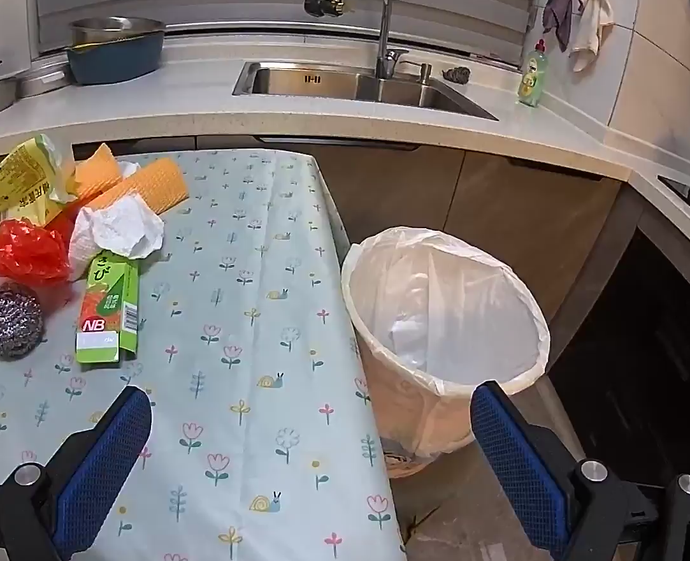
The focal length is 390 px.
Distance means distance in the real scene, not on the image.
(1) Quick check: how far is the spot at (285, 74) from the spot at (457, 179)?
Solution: The distance is about 59.4 centimeters.
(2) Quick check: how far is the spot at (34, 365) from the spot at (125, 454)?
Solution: The distance is about 27.6 centimeters.
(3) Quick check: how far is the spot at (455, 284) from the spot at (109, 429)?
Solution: The distance is about 50.4 centimeters.
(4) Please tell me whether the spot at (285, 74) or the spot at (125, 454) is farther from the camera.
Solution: The spot at (285, 74) is more distant.
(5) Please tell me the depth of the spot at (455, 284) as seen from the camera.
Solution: I'd estimate 53.5 centimeters.
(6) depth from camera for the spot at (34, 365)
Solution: It's 25.9 centimeters away.
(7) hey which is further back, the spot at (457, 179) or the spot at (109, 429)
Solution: The spot at (457, 179).
